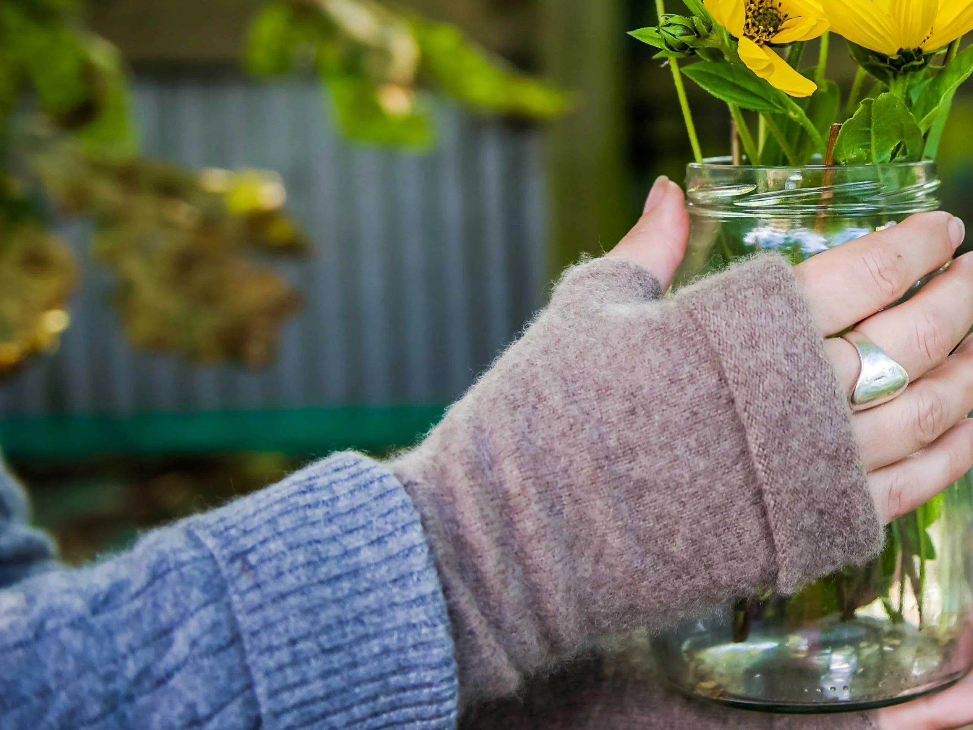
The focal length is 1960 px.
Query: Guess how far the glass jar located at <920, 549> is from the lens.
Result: 55.1 centimeters
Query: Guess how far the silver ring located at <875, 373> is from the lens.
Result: 51.8 centimeters
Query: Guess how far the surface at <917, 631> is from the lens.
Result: 55.5 centimeters
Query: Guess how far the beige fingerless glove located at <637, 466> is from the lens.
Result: 51.4 centimeters
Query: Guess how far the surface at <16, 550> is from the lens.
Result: 67.2 centimeters
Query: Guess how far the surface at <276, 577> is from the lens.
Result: 53.4 centimeters
